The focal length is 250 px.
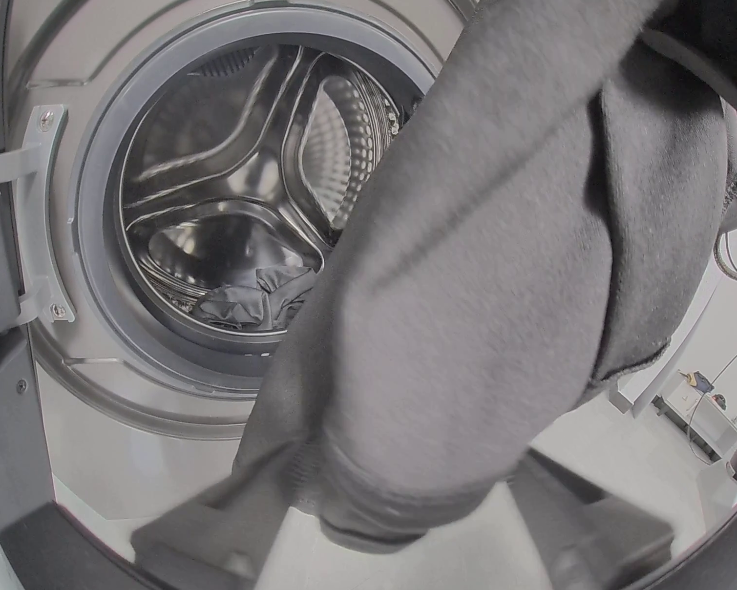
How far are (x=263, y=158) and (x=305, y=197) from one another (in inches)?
4.12

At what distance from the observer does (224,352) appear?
0.847ft

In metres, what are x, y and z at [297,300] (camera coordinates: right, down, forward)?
(-0.122, 0.009, 0.434)

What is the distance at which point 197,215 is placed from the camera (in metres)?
0.37

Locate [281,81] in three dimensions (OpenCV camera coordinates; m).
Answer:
(-0.144, -0.331, 0.320)

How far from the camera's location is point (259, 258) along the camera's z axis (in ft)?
1.59

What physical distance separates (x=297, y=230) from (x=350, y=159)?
0.17m

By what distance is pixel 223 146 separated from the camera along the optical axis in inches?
12.89

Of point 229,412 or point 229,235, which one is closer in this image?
point 229,412

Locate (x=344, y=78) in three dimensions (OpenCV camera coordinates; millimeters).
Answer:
(-52, -378, 365)

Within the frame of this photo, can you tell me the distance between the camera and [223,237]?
42.7 cm

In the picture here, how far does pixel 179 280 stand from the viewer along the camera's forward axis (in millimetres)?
430

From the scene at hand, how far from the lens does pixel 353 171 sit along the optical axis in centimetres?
48.4

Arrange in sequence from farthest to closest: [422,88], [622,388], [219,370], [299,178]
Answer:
[622,388] → [299,178] → [219,370] → [422,88]

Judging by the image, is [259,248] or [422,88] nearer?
[422,88]

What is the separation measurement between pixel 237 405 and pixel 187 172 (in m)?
0.34

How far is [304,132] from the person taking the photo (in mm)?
381

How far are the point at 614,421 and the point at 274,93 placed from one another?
77.36 inches

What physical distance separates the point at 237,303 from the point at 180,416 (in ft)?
0.60

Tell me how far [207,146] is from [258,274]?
23.4 cm

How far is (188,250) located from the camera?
16.09 inches

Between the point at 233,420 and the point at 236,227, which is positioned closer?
the point at 233,420

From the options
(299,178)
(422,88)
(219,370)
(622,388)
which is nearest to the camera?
(422,88)
